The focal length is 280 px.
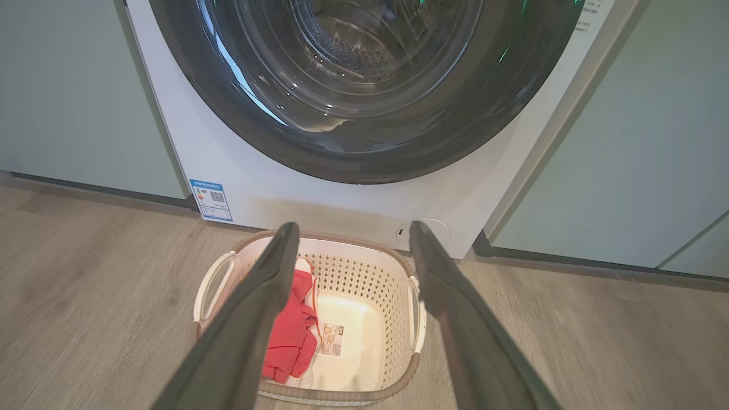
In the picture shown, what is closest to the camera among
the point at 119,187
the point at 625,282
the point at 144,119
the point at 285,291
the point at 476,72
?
the point at 285,291

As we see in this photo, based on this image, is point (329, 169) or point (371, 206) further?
point (371, 206)

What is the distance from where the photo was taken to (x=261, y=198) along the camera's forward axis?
0.56 metres

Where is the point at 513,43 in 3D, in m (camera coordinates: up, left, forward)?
(0.173, -0.168, 0.306)

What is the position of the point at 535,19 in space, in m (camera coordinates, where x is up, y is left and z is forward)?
(0.189, -0.181, 0.286)

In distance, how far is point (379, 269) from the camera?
1.616 feet

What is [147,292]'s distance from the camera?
1.724ft

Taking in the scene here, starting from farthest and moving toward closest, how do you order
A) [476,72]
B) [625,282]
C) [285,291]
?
[625,282], [476,72], [285,291]

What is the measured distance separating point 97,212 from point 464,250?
2.853 feet

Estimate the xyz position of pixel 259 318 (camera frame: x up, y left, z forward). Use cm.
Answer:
(-3.1, 2.6, 7.2)

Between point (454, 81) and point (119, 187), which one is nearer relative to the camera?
point (454, 81)

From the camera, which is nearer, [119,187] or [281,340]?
[281,340]

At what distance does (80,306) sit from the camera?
0.49m

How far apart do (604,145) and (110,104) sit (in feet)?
2.63

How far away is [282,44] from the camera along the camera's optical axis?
15.19 inches

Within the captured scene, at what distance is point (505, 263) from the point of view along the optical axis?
680 millimetres

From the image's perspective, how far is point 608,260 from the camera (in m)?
0.61

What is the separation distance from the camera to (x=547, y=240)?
22.54 inches

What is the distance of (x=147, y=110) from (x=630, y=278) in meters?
1.14

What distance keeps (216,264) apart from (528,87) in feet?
1.52

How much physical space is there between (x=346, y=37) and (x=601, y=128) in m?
0.39

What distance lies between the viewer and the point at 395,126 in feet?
1.31

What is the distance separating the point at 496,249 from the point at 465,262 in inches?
3.07
